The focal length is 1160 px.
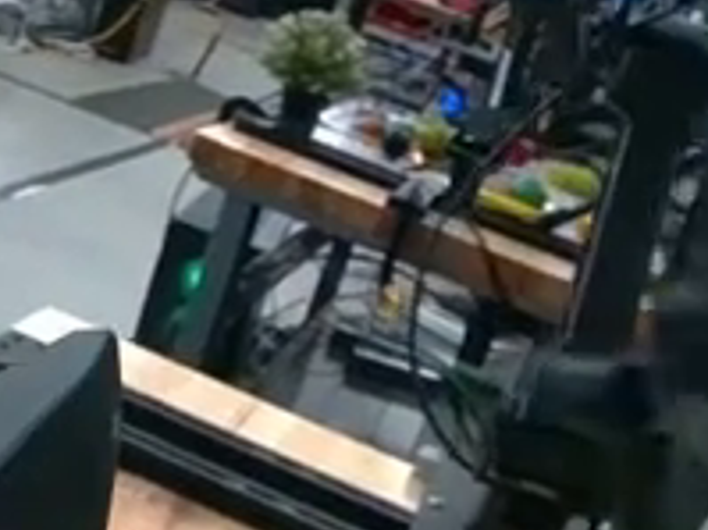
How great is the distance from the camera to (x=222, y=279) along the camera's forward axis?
198.3cm

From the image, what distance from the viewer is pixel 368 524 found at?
0.779 meters

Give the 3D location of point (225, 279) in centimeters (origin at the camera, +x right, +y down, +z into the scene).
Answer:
(-22.1, 2.2, 199.5)

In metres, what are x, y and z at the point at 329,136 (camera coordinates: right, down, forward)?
(-0.042, -0.218, 1.942)

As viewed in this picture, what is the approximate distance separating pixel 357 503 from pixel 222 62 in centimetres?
529.2

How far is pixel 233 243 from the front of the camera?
6.331ft

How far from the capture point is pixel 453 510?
79.8 centimetres

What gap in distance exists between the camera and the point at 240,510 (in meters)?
0.758

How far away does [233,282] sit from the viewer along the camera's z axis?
2.048 m

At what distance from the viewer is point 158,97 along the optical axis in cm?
555.2

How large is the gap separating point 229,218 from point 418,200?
0.337 m

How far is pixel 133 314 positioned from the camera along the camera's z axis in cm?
325.5

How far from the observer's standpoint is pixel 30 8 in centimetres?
576.6

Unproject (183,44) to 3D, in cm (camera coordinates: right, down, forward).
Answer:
(-88.3, -114.3, 589.5)

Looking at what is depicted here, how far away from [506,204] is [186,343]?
0.659 metres
